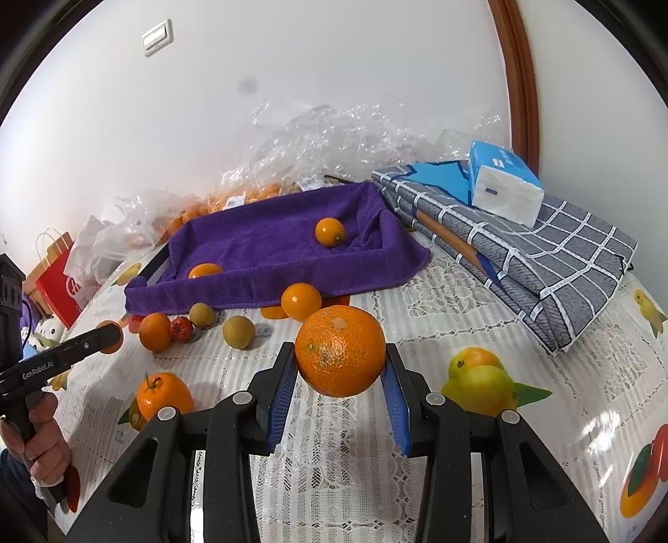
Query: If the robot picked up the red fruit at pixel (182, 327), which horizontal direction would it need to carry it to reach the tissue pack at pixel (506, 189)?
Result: right
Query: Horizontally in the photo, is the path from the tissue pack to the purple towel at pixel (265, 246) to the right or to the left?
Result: left
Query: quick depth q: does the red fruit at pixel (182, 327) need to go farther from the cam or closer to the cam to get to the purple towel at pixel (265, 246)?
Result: farther
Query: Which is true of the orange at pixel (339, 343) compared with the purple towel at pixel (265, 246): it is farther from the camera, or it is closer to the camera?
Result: closer
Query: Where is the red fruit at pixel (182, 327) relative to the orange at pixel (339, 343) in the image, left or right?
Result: left
